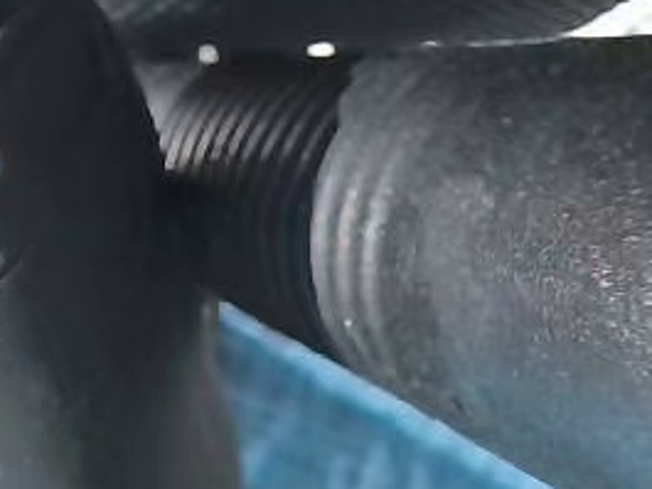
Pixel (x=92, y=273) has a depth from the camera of 60 millimeters.
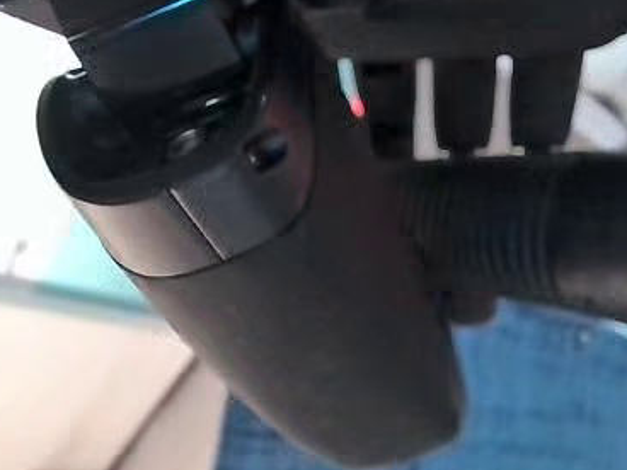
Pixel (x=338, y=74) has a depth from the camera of 72 millimeters.
